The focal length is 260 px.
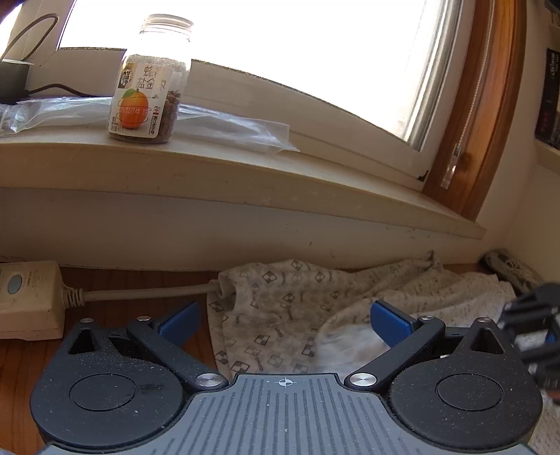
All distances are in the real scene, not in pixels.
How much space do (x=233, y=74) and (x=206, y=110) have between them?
0.08 m

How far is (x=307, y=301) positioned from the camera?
21.5 centimetres

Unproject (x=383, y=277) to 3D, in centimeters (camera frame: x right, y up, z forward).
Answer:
(12.1, -5.1, 30.0)

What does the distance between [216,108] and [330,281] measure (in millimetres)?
214

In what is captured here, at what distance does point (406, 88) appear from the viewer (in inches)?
14.66

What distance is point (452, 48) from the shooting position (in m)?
0.32

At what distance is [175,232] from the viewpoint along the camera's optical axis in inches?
7.84

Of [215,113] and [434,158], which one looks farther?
[434,158]

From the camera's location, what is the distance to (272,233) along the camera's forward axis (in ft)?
0.80

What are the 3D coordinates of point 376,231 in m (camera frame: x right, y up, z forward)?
(0.115, 0.006, 0.310)

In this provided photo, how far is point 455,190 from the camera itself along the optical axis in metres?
0.41

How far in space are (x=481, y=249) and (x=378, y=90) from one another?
0.53m

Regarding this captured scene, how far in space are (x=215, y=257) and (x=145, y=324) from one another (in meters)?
0.15

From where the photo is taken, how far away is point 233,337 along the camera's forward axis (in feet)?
0.56

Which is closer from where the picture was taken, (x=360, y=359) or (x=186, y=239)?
(x=360, y=359)

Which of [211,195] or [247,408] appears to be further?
[211,195]

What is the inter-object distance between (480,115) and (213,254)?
20.37 inches

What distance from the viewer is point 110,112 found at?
4.72 inches

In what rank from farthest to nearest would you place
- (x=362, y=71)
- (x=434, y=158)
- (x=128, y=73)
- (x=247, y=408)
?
(x=434, y=158), (x=362, y=71), (x=128, y=73), (x=247, y=408)

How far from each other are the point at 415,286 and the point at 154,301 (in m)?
0.30

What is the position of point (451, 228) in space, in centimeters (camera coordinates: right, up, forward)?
(25.6, 1.2, 33.7)

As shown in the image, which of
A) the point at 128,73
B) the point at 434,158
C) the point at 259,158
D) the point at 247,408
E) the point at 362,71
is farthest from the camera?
the point at 434,158

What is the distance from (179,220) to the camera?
0.20 meters
